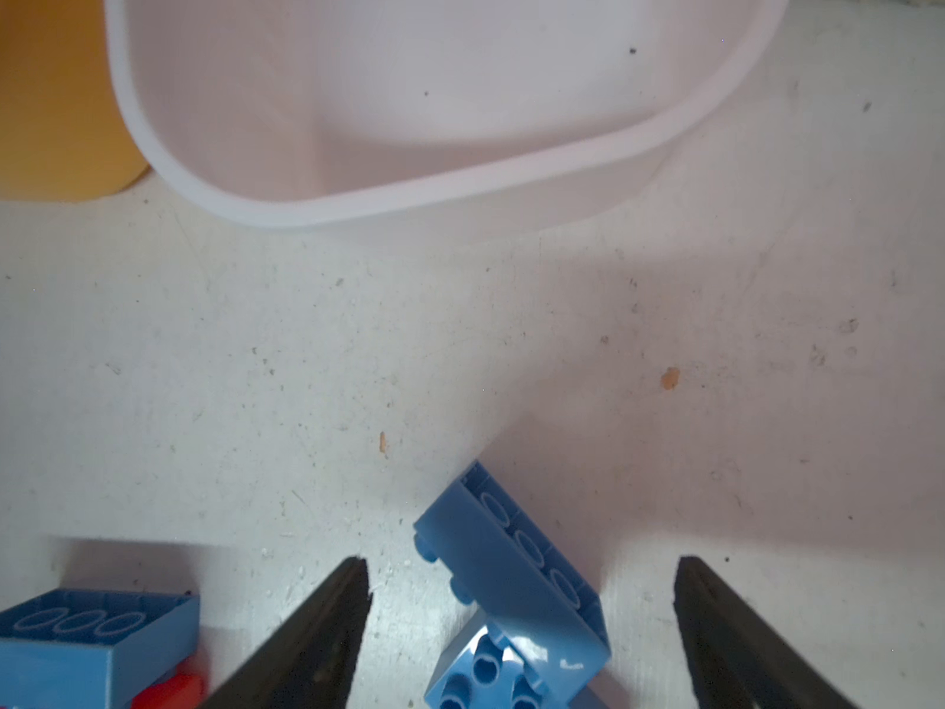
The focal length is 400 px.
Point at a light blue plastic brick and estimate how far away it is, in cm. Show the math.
Position in the image: (509, 569)
Opposite edges: (437, 499), (595, 673)
Size in pixels = √((595 - 437)² + (673 - 499)²) = 235 px
Real size ≈ 6.6 cm
Distance from the camera = focal length · real size / size in pixels = 400 · 6.6 / 235 = 11.2 cm
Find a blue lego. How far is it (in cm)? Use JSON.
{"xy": [72, 651], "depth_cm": 13.0}
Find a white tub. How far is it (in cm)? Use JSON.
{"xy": [465, 116], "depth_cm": 15.2}
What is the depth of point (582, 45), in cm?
15.1
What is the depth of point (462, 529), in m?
0.121
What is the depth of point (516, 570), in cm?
11.9
